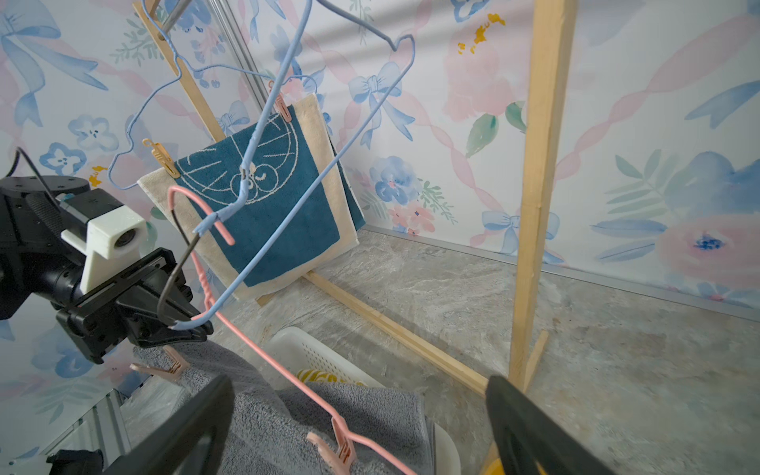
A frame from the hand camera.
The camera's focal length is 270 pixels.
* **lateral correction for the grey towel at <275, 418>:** left
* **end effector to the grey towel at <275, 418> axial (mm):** 95
